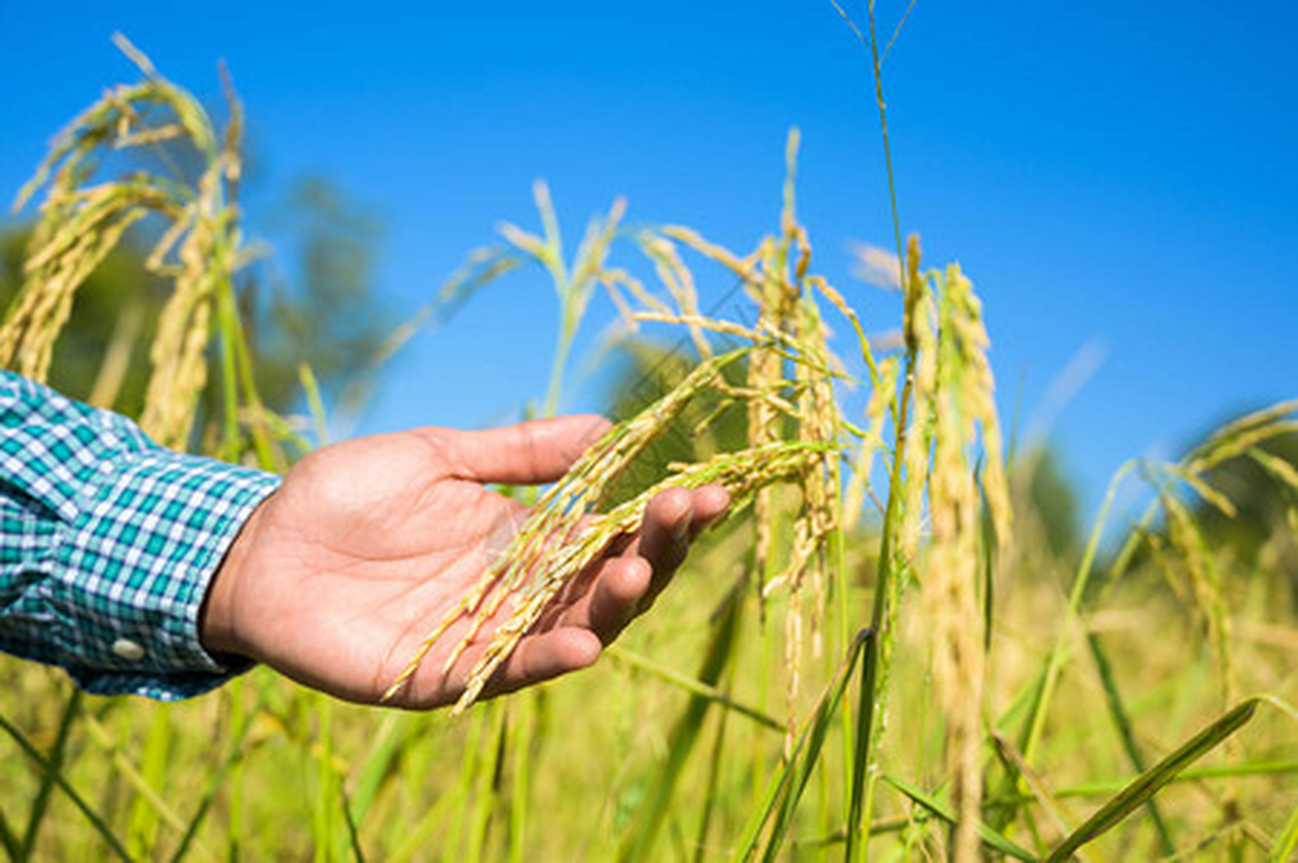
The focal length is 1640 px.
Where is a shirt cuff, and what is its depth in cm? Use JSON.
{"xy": [151, 573], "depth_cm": 59.5}
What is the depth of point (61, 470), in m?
0.625
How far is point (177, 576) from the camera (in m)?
0.591
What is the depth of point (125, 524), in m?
0.614
